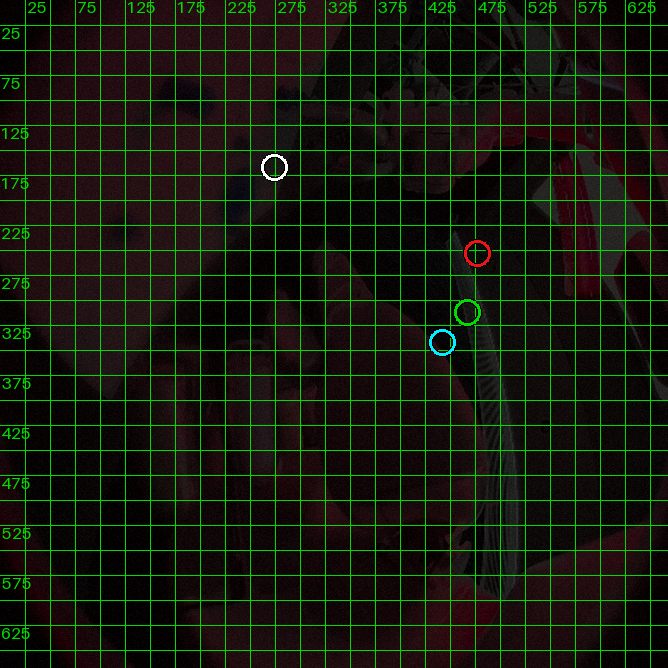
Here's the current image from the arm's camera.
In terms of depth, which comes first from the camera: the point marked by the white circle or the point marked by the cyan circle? point marked by the white circle
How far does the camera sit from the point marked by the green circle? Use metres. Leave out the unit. 1.82
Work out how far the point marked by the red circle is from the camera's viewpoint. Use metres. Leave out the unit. 1.89
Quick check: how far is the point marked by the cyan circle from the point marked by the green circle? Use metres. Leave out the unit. 0.84
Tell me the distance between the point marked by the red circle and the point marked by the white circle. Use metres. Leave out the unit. 2.48
